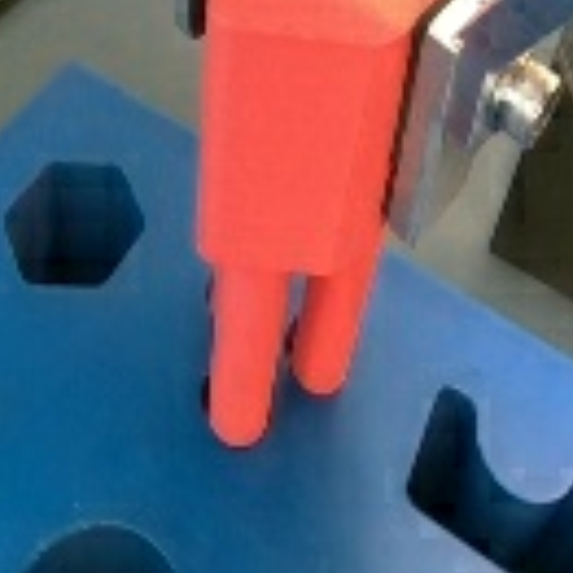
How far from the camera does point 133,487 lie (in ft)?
0.574

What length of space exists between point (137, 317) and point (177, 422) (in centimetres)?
2.9

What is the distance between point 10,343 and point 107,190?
5.8 cm

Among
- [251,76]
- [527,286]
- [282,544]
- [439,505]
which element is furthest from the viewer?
[527,286]

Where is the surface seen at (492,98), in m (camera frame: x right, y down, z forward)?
(0.035, -0.024, 0.117)

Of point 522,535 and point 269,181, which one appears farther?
point 522,535

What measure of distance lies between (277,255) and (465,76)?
4.5 centimetres

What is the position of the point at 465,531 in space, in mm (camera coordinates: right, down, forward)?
(52, 54, 206)

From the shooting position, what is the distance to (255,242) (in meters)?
0.135

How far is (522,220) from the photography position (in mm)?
279

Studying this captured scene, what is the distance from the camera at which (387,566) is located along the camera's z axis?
172 mm

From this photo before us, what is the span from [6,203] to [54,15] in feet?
0.490

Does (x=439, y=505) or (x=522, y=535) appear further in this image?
(x=439, y=505)

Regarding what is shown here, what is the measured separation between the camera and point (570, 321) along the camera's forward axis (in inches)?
11.03

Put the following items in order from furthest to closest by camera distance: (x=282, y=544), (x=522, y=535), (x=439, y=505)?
1. (x=439, y=505)
2. (x=522, y=535)
3. (x=282, y=544)

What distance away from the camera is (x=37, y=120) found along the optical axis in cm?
23.6

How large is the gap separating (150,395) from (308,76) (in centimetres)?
9.7

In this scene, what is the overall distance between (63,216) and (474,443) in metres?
0.147

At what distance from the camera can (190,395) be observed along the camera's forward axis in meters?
0.189

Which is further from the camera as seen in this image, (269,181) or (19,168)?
(19,168)

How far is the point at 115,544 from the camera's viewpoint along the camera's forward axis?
175mm

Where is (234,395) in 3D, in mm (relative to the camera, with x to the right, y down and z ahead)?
(-13, 20, 170)

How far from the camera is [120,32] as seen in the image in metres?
0.336
